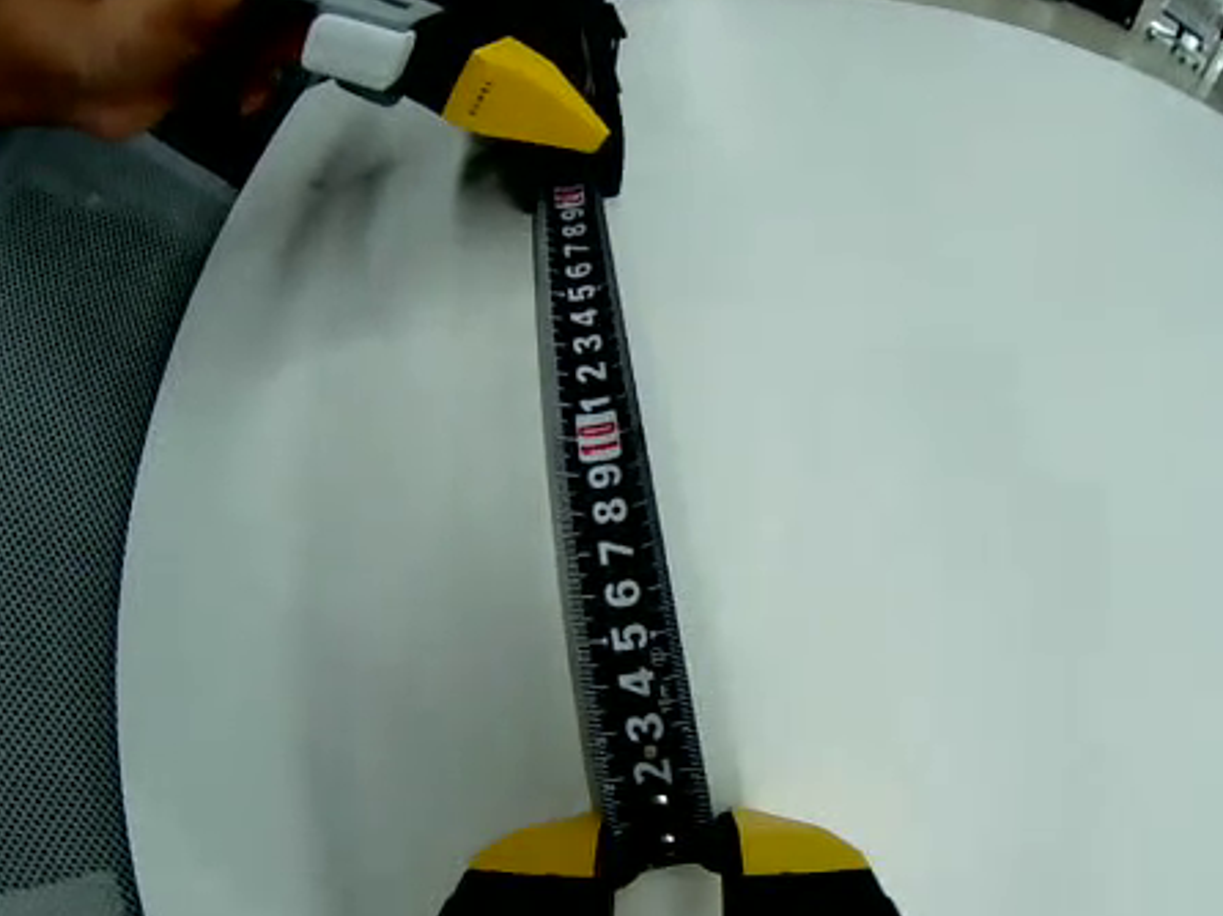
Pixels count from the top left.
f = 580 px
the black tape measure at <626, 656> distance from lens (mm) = 114
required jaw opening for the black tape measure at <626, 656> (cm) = 2
